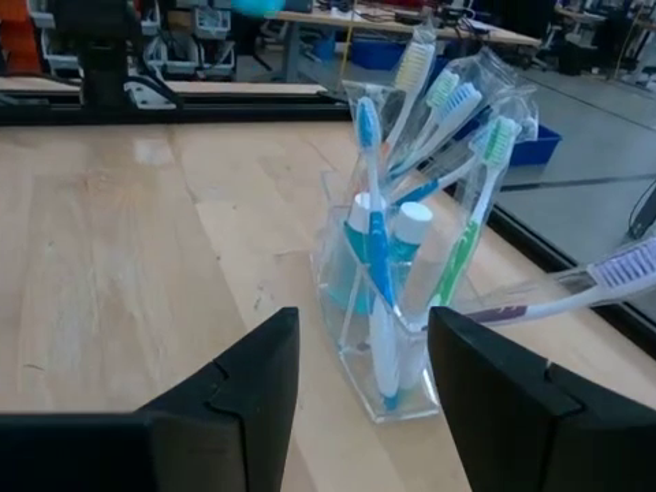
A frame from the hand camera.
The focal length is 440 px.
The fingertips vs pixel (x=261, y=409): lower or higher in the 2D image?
The fingertips are higher in the 2D image.
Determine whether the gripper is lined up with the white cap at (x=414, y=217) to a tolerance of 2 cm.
No.
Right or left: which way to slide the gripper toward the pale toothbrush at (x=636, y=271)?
For the pale toothbrush at (x=636, y=271), it's right.
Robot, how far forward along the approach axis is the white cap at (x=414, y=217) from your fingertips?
Around 17.9 cm to go.
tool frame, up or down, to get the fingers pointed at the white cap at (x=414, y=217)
Go down.
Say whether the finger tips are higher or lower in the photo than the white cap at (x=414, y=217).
The finger tips are lower in the photo.
